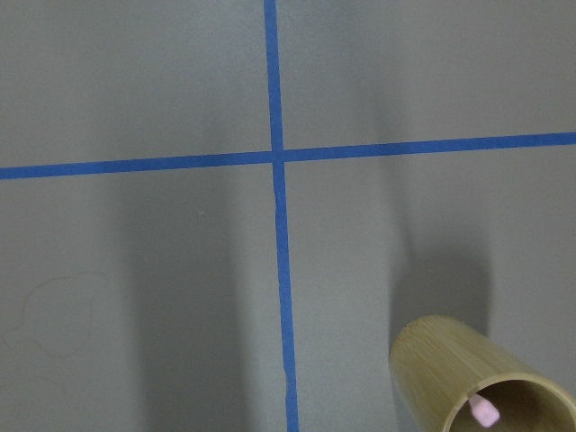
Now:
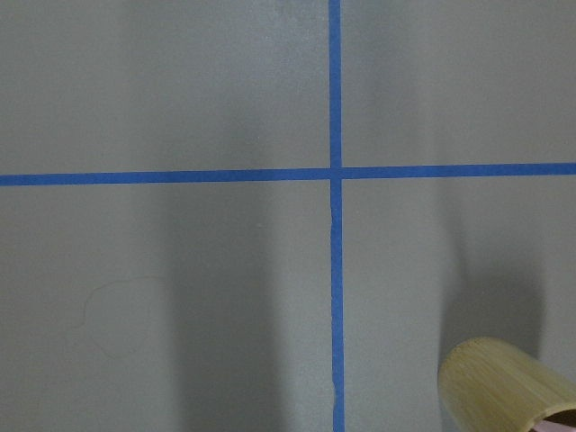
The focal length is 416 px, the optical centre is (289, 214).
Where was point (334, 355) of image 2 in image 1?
[284, 342]
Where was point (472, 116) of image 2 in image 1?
[412, 92]
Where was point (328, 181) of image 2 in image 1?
[270, 164]
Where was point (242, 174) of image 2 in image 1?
[181, 160]
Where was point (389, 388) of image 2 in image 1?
[341, 371]
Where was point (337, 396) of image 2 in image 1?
[289, 383]
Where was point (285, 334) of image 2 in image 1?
[234, 323]
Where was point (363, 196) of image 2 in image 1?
[306, 178]
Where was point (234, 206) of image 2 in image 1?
[174, 194]
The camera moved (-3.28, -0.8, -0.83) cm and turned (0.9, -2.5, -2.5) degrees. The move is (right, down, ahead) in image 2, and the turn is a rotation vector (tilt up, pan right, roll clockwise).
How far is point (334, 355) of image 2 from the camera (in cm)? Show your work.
Match in image 1: (284, 342)
Lens distortion: small
Corrected for the turn = (284, 342) rotated by (-0.9, 2.5, 2.5) degrees = (296, 349)
Disparity in x = 296 - 334 = -38 px
Pixels from centre = 296 - 289 = 7 px
Depth = (focal length × move right - pixels from centre × move ahead) / disparity = (416 × (-3.28) - 7 × (-0.83)) / (-38) = (-1364.48 - (-5.81)) / (-38) = -1358.67 / (-38) = 35.8 cm
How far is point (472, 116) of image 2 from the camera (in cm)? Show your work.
Match in image 1: (412, 92)
Lens distortion: small
Corrected for the turn = (412, 92) rotated by (-0.9, 2.5, 2.5) degrees = (437, 103)
Disparity in x = 437 - 472 = -35 px
Pixels from centre = 437 - 289 = 148 px
Depth = (focal length × move right - pixels from centre × move ahead) / disparity = (416 × (-3.28) - 148 × (-0.83)) / (-35) = (-1364.48 - (-122.84)) / (-35) = -1241.64 / (-35) = 35.5 cm
